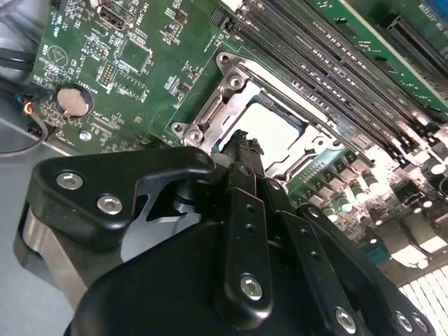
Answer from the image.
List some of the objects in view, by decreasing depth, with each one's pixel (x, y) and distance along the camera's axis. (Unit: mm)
1. green motherboard: [145, 66], 169 mm
2. black RAM slot: [303, 55], 157 mm
3. black RAM slot: [408, 41], 143 mm

